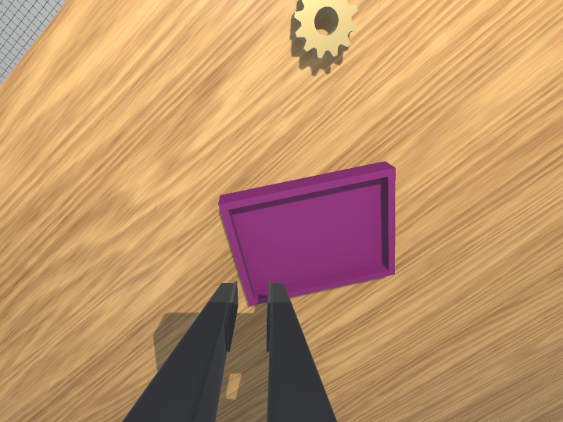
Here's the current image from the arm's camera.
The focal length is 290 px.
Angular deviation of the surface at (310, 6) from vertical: 90 deg
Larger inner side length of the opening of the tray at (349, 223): 9.1 cm
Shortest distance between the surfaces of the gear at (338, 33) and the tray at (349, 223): 6.0 cm
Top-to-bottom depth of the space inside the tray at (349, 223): 0.9 cm
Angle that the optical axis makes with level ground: 63 deg
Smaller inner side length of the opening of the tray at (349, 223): 6.7 cm
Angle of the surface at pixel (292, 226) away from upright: 90 deg
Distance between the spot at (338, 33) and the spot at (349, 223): 10.4 cm
